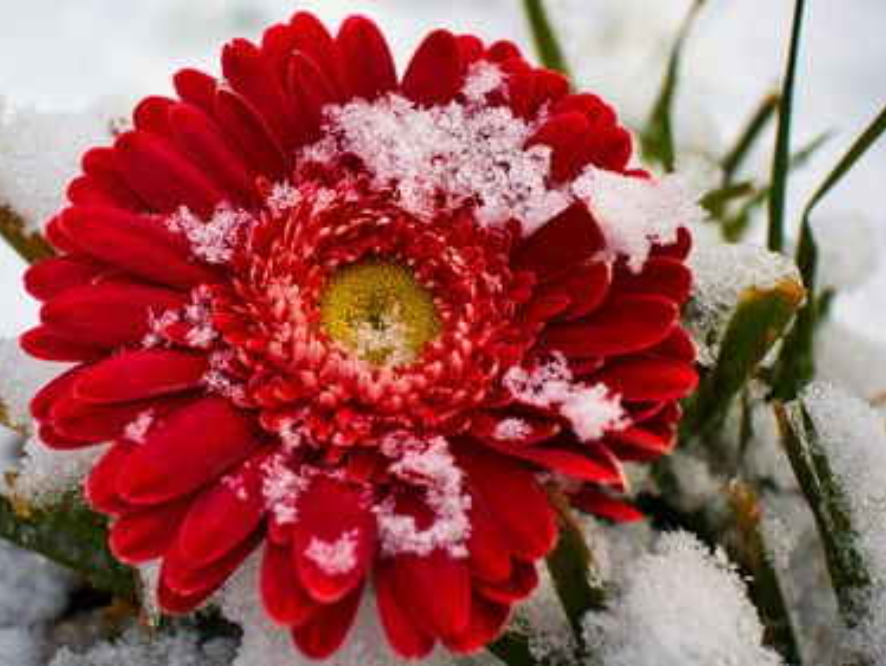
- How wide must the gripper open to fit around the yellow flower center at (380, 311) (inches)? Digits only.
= 0.8
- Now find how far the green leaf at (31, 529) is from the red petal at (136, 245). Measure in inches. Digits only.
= 1.8
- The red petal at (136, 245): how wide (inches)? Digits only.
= 0.3
